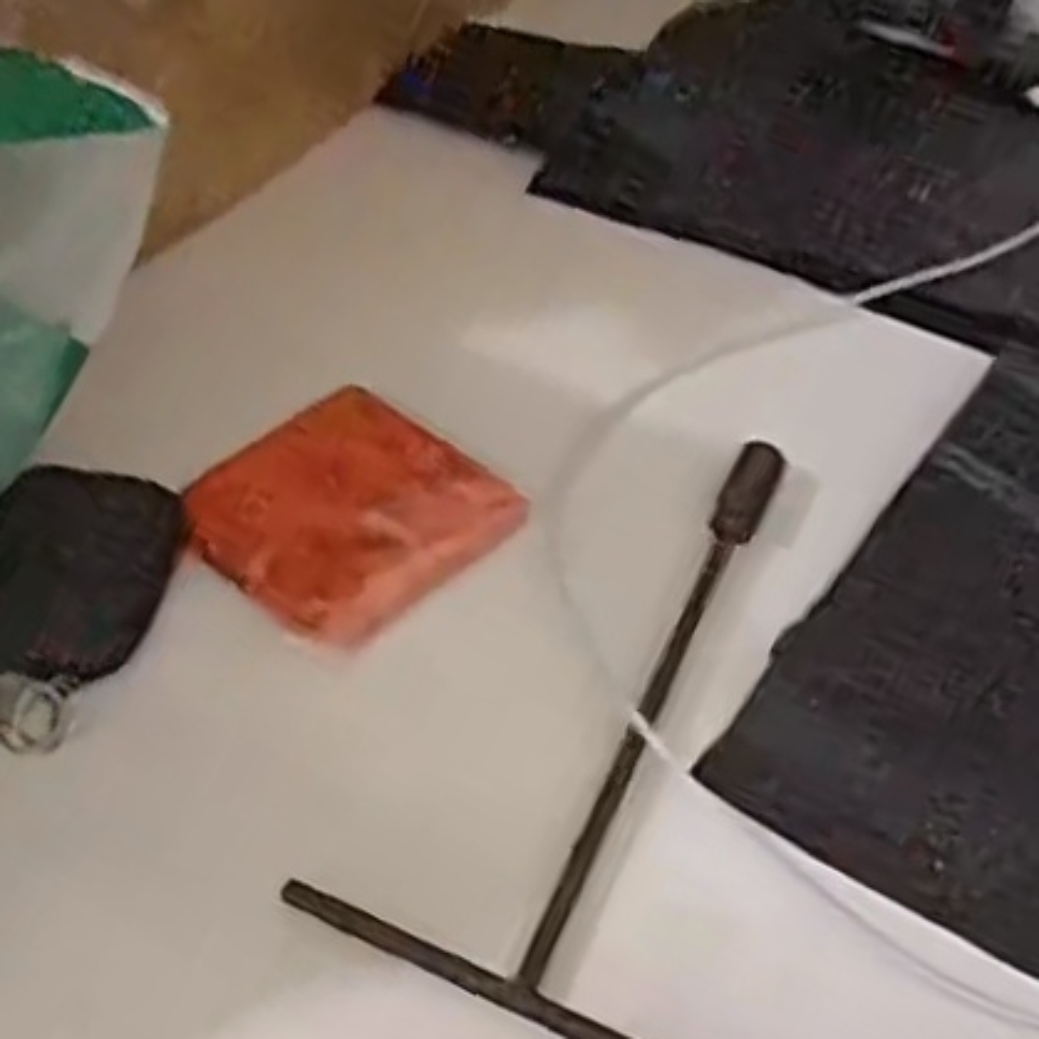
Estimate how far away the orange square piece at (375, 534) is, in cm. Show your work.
Edges: (242, 593), (451, 443)
Real span ≈ 11.7 cm
Span in pixels = √((451 - 242)² + (593 - 443)²) = 257 px
Focal length ≈ 1400 px
Distance from the camera = focal length × real span / span in pixels = 1400 × 11.7 / 257 = 63.7 cm
